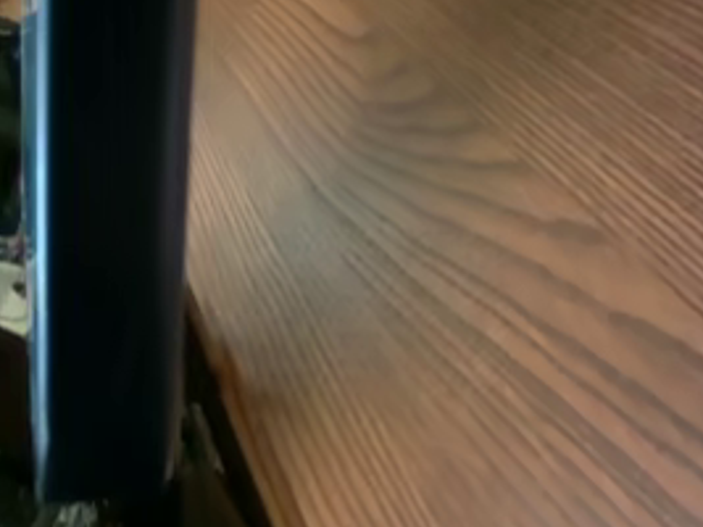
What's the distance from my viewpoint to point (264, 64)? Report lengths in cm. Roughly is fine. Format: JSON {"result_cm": 52}
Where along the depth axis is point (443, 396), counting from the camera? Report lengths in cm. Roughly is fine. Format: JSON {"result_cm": 35}
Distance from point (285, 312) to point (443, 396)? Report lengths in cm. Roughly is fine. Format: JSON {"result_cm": 12}
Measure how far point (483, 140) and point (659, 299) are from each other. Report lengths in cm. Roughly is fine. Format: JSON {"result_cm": 10}
